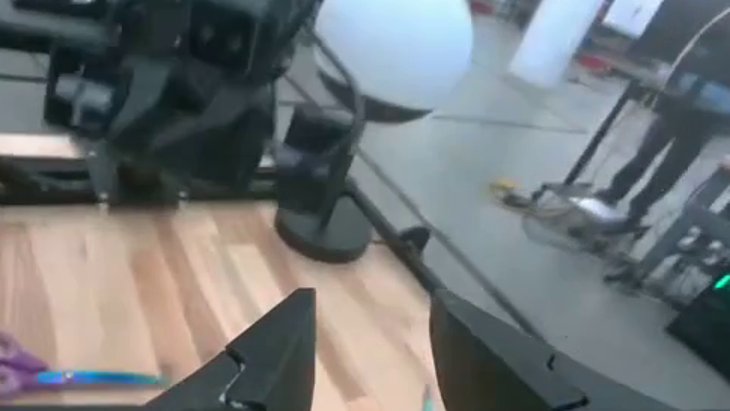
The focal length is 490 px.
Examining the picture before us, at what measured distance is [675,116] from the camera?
3038 mm

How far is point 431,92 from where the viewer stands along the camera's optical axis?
0.610m

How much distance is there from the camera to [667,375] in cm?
235.0

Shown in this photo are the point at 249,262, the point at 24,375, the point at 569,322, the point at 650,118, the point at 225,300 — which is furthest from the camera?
the point at 650,118

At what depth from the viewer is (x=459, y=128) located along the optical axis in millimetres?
4219

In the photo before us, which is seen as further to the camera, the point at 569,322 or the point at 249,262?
the point at 569,322

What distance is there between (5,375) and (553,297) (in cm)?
256.0

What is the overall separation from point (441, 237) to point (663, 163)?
1563 millimetres

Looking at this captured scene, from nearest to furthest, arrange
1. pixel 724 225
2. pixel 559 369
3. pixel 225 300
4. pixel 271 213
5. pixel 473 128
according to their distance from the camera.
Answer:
1. pixel 559 369
2. pixel 225 300
3. pixel 271 213
4. pixel 724 225
5. pixel 473 128

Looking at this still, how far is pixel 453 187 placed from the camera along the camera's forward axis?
329.2cm

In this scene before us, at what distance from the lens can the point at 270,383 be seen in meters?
0.062

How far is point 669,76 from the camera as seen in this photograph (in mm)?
2959

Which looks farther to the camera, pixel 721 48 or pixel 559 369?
pixel 721 48

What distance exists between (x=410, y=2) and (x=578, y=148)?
4.529 m

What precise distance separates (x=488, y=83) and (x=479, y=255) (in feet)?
8.235

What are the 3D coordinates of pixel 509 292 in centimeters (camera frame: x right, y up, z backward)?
(71.6, -43.8, -248.2)

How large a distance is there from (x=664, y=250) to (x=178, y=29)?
3371mm

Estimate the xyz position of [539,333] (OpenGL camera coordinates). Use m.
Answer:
(0.796, -0.588, -2.278)

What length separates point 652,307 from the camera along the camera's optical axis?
9.383 feet

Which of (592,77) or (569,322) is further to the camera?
(592,77)

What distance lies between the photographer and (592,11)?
423.7 cm

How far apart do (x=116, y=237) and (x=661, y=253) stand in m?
3.244

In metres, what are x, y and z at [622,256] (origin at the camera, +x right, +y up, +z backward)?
(1.616, -0.326, -3.183)
